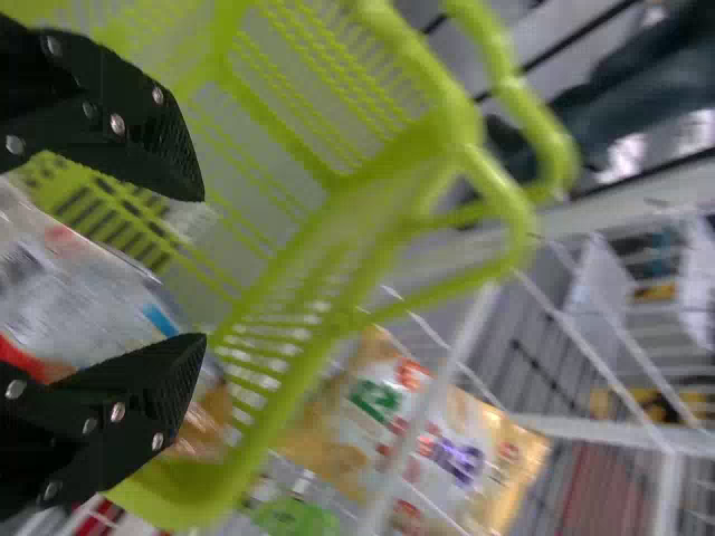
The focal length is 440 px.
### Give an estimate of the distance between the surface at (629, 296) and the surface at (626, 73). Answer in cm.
Roughly 104.4 cm

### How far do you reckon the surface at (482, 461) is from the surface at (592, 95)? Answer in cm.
Roughly 152.9 cm

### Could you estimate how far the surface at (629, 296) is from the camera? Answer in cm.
Roughly 203.3 cm

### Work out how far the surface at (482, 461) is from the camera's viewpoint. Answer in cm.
Roughly 46.2 cm

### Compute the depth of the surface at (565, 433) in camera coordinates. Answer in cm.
Roughly 46.3 cm

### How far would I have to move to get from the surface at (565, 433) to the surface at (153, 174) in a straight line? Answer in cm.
Roughly 47.6 cm

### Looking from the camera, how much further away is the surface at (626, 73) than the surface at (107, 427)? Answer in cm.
Roughly 135.0 cm

